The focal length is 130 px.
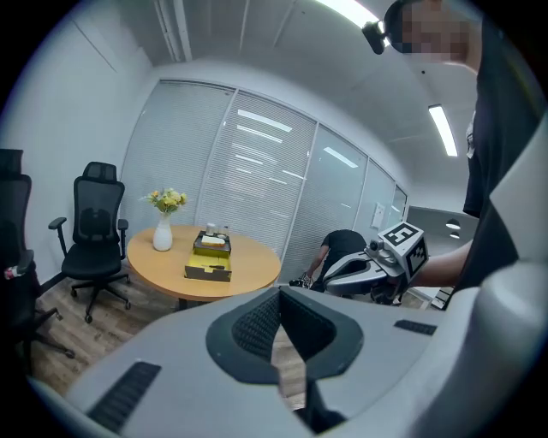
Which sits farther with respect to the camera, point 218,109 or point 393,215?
point 393,215

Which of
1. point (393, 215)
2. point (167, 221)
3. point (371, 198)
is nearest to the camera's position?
point (167, 221)

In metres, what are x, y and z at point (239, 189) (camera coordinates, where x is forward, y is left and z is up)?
(1.348, 0.395, 0.333)

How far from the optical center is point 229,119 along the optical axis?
1.168m

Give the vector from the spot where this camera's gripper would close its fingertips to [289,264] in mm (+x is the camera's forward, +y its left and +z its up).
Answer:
(1593, -182, -558)

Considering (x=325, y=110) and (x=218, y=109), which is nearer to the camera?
(x=218, y=109)

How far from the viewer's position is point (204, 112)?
3.523 ft

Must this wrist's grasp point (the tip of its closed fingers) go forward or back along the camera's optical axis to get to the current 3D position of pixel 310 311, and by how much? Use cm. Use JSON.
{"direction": "back", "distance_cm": 4.3}

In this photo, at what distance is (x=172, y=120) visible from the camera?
3.220 ft

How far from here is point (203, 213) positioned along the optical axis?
1.278 m

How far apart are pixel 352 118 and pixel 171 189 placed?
2628 mm

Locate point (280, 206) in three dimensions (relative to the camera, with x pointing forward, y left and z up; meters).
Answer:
(1.518, -0.054, 0.161)

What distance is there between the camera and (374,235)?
217.3 centimetres

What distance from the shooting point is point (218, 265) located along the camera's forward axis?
58.7 cm

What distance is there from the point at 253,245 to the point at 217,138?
46.50 inches

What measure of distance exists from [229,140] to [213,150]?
202mm

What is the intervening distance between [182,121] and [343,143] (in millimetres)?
2132

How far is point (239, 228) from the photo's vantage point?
4.667 ft

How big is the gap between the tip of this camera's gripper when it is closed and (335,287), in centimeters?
13.4

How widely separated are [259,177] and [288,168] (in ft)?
1.235

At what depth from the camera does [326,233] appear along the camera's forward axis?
178.2 centimetres

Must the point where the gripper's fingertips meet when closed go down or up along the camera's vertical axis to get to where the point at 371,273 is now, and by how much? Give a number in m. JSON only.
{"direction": "down", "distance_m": 0.036}

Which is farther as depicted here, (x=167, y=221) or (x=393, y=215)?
(x=393, y=215)

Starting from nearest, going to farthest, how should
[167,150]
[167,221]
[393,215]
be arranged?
[167,221]
[167,150]
[393,215]

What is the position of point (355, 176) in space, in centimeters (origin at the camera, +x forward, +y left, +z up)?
(178.9, -125.6, 68.7)

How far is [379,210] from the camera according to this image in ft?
6.914

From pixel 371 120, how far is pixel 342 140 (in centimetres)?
108.5
